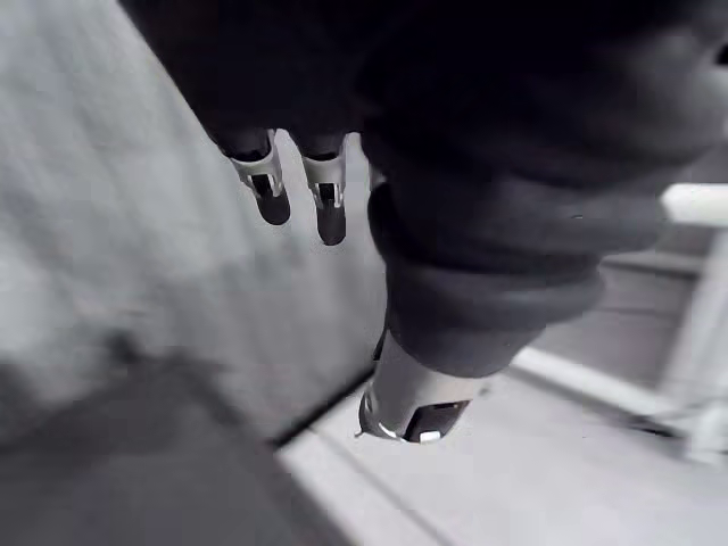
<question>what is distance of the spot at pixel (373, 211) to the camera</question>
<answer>3.4 in</answer>
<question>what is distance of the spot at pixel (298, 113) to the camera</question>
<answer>3.2 in</answer>
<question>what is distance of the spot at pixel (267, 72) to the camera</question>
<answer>2.8 in</answer>
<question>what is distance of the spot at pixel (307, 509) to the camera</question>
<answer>8.0 in</answer>
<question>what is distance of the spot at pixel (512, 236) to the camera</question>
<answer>2.4 in</answer>
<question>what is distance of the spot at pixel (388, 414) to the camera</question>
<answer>5.0 in</answer>
